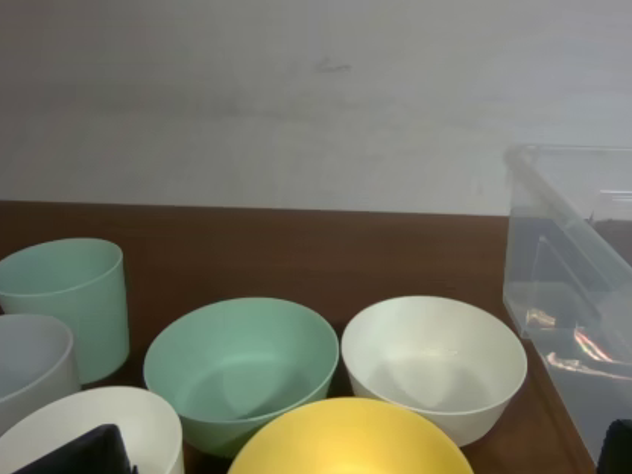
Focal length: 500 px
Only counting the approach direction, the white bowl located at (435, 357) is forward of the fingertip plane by 24 cm.
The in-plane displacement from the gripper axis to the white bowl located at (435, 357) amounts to 5 cm right and 15 cm down.
